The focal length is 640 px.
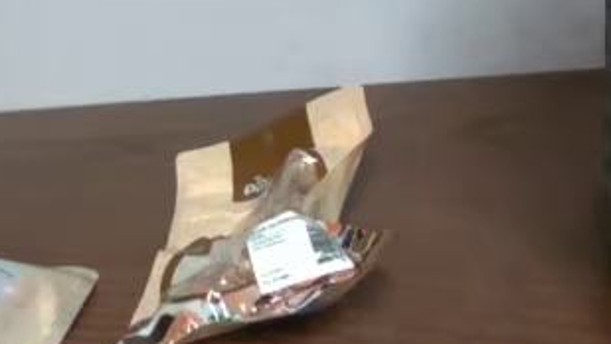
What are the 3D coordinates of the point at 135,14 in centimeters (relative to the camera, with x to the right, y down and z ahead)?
(-16.6, -15.3, 61.2)

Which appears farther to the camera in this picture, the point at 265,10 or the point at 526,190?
the point at 265,10

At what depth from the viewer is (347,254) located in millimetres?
333

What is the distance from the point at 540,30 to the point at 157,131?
35.1 cm

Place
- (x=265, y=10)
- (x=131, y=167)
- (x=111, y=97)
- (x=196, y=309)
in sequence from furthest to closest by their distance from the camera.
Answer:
(x=111, y=97) → (x=265, y=10) → (x=131, y=167) → (x=196, y=309)

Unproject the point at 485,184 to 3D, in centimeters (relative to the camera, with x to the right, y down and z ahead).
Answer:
(12.0, 0.9, 46.1)

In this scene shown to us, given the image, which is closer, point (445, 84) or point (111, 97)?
point (445, 84)

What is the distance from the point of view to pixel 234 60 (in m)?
0.63

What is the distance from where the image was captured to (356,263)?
1.082 ft

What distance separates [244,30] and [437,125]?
0.20 m

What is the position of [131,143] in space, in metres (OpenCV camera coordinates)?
(-0.160, -0.026, 0.571)

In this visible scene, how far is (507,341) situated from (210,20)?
405 mm

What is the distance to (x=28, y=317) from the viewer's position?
1.153ft

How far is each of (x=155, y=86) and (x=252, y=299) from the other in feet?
1.25

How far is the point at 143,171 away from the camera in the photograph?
1.720ft

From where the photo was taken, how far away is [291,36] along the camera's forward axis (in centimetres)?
61.3

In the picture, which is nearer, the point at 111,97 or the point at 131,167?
the point at 131,167

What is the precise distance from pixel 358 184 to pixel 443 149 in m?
0.08

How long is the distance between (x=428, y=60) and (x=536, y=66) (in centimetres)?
9.5

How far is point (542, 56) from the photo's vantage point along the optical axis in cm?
60.8

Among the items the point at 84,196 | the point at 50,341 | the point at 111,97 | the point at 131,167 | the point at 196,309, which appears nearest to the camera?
the point at 196,309

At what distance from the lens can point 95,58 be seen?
25.07 inches

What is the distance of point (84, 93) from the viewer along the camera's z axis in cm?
65.7
